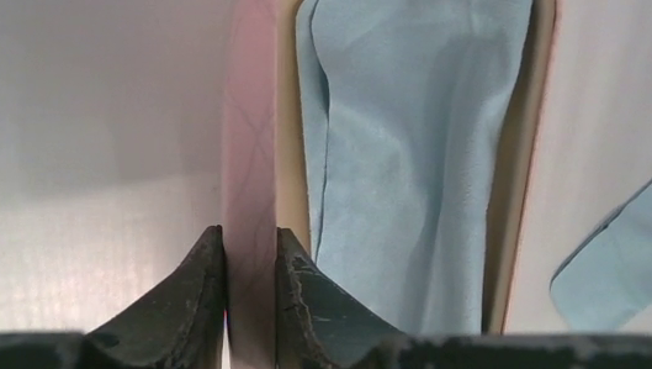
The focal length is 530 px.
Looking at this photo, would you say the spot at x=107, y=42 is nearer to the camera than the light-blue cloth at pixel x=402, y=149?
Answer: Yes
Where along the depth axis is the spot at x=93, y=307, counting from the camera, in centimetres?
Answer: The spot at x=93, y=307 sits about 16.7 cm away.
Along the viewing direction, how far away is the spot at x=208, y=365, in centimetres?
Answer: Looks like 8.5 cm.
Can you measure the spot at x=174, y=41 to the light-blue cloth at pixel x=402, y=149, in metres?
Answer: Approximately 0.080 m.
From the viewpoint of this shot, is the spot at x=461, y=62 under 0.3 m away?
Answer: Yes
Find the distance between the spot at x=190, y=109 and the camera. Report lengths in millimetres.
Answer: 162 mm, roughly.
